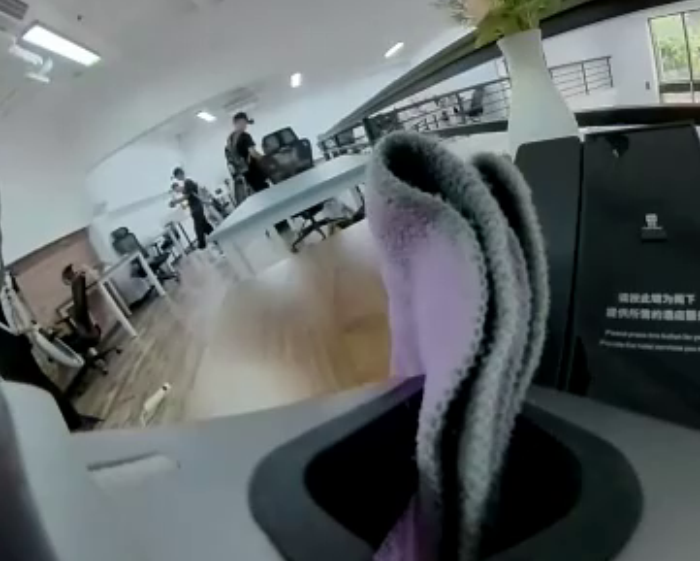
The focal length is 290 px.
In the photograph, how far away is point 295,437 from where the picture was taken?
7.8 cm

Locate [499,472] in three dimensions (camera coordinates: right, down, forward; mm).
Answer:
(38, 57, 71)

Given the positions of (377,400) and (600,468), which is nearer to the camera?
(600,468)

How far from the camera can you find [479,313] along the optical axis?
2.83 inches

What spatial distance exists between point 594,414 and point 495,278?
0.050 metres

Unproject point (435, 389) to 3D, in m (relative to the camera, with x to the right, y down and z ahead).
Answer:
(0.022, 0.031, 0.079)

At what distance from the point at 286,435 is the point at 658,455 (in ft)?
0.302

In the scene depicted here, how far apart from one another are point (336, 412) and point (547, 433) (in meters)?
0.058

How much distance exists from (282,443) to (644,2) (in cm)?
60.0

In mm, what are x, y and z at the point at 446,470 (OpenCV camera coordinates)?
(24, 55, 76)

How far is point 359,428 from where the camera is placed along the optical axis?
3.06 inches

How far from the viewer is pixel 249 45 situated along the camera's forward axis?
14.284 ft

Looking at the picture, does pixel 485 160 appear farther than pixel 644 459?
Yes

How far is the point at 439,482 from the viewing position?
2.97 inches

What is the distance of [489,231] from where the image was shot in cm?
7.2

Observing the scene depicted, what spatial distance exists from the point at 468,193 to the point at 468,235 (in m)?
0.013

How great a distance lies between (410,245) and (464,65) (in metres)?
0.816

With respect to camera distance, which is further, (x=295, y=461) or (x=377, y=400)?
(x=377, y=400)

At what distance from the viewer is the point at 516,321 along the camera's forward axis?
0.070 metres

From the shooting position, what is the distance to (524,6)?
20.7 centimetres

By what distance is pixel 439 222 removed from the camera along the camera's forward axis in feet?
0.257
